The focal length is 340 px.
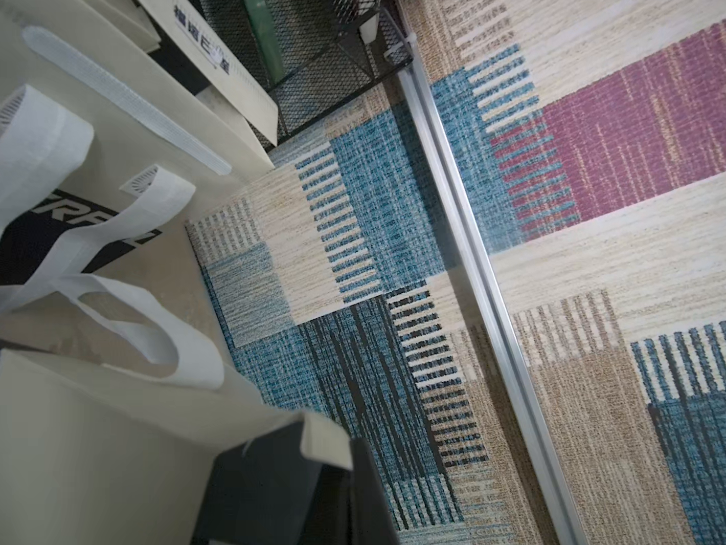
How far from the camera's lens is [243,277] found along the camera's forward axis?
1.764 feet

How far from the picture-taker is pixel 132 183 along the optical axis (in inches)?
7.02

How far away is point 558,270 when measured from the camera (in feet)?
1.386

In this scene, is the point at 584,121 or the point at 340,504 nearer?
the point at 340,504

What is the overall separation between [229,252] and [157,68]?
423 mm

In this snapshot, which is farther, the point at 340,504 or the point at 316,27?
the point at 316,27

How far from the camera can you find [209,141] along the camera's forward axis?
6.85 inches

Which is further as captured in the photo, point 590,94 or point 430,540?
point 430,540

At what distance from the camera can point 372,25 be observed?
380 millimetres

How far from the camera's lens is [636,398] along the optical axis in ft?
1.371

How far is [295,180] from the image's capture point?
49.9 cm

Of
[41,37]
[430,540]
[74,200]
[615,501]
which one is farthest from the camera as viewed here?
[430,540]

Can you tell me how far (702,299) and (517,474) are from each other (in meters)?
0.288

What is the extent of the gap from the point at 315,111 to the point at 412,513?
555mm

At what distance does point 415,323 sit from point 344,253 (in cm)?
13.5

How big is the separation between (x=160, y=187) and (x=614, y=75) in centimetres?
45.6

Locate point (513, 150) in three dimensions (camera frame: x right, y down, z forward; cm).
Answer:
(17.9, -13.6, 41.8)

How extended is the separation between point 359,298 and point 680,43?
437mm

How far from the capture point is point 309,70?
0.468m

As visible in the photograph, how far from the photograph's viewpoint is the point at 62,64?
0.122 m

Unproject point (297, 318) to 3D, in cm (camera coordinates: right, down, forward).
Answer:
(-10.1, 6.5, 52.6)

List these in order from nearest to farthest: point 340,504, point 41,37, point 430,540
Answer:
point 340,504 → point 41,37 → point 430,540

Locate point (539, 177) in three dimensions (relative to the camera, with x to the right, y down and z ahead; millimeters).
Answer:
(207, -104, 414)
